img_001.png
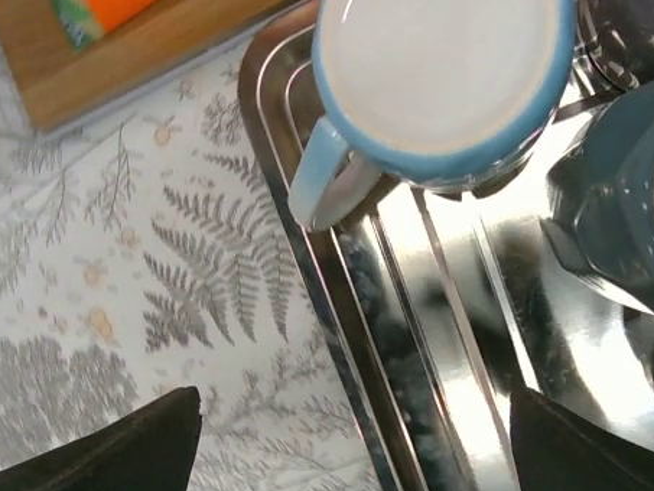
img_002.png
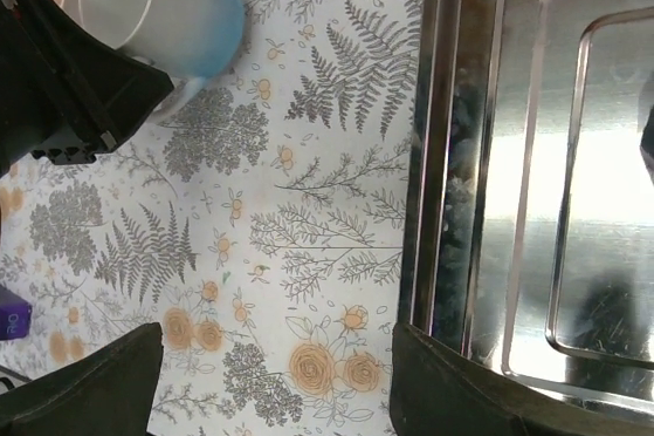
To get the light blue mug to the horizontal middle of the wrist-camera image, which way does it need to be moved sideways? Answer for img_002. right
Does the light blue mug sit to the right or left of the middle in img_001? right
